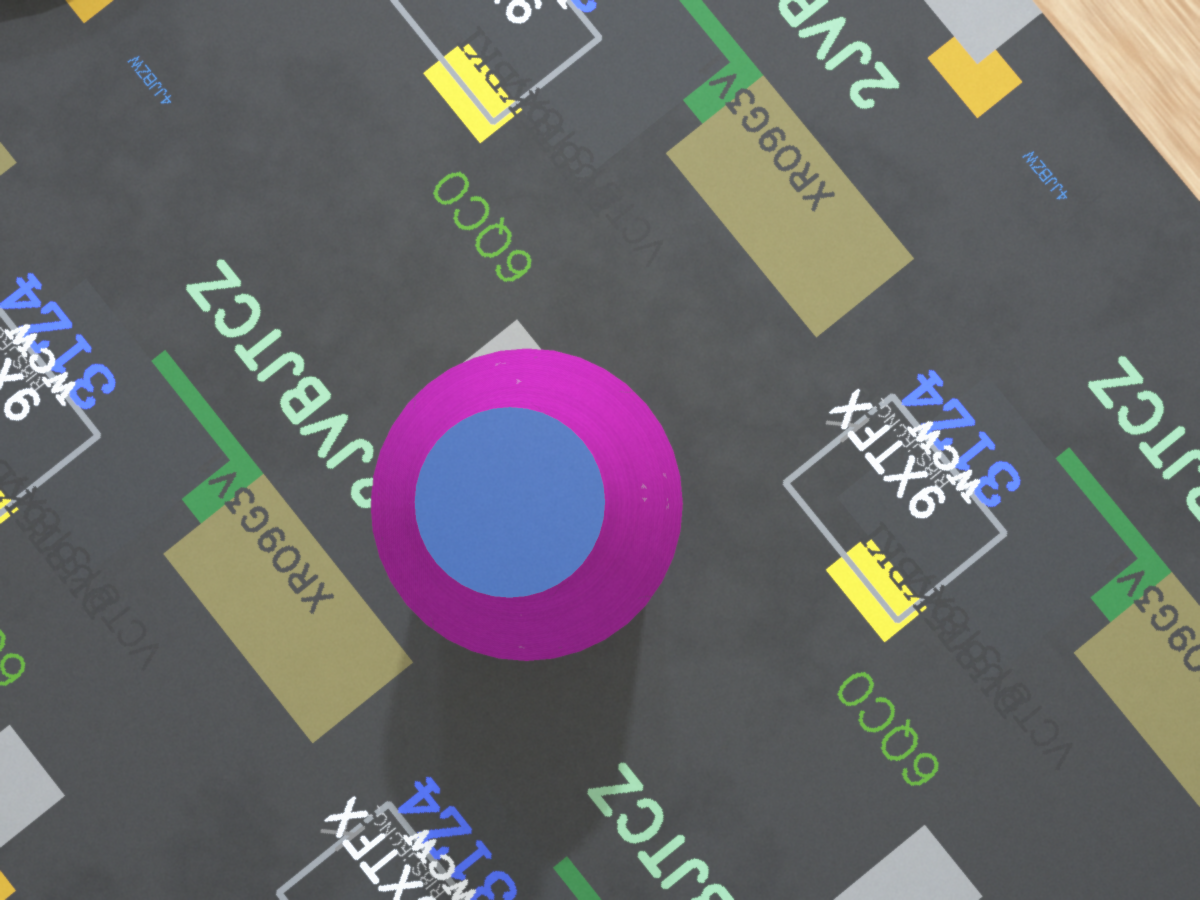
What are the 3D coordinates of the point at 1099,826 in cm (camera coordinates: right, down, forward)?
(13.6, 10.2, 36.3)

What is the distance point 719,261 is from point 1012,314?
82mm

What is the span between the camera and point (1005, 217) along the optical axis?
1.215 feet

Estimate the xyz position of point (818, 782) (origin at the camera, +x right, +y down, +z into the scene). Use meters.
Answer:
(0.059, 0.091, 0.363)

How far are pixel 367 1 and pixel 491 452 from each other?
211 millimetres

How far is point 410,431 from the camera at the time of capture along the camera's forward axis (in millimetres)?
250

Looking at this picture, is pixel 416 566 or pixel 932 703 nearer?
pixel 416 566

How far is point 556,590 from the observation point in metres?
0.233

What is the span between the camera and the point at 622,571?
243mm

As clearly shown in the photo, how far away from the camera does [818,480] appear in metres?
0.367

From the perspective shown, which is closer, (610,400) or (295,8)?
(610,400)

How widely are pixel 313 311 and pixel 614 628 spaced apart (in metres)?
0.158

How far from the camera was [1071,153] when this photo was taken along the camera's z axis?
0.371 m

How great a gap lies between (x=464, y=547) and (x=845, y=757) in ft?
0.623

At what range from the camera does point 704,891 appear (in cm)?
36.2

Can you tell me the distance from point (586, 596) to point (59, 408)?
0.651ft

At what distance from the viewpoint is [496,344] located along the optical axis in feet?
1.210

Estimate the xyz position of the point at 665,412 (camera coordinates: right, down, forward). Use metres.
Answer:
(0.018, -0.010, 0.368)

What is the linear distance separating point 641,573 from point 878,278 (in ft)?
0.512

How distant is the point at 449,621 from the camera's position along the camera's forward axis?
9.83 inches

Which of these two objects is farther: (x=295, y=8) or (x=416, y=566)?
(x=295, y=8)
